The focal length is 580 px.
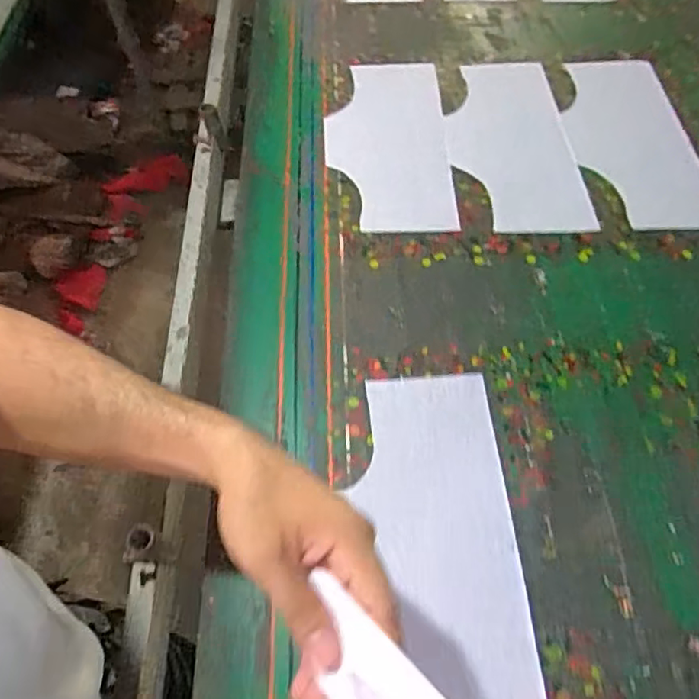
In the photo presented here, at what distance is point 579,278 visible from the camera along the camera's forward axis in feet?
2.017

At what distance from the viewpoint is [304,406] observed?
0.546 metres

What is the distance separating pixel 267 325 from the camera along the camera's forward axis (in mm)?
732

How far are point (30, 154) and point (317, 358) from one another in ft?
6.308

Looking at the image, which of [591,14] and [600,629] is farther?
[591,14]

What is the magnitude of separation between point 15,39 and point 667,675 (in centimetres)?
265.1

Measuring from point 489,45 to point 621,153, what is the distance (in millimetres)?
268

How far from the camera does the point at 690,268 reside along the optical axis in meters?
0.629

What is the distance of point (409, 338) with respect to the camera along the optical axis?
1.877 ft

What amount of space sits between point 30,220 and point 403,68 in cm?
153.8

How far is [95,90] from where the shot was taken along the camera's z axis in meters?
2.175

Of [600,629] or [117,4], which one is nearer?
[600,629]

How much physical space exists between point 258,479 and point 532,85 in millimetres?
692

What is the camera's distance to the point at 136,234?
1890 mm

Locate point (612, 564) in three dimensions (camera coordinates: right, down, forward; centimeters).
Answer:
(21.1, 17.2, 46.3)

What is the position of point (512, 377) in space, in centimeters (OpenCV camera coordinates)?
(15.7, 2.7, 55.6)

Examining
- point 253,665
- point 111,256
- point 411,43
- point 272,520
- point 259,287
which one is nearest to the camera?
point 272,520

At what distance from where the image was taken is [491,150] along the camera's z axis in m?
0.716

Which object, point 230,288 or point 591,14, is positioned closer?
point 230,288

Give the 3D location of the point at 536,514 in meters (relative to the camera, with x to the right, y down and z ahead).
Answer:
(0.155, 0.137, 0.480)

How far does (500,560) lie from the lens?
46.1cm

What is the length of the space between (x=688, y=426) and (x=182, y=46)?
2.549 metres

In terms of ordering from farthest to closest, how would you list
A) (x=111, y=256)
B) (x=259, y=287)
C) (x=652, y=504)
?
(x=111, y=256)
(x=259, y=287)
(x=652, y=504)
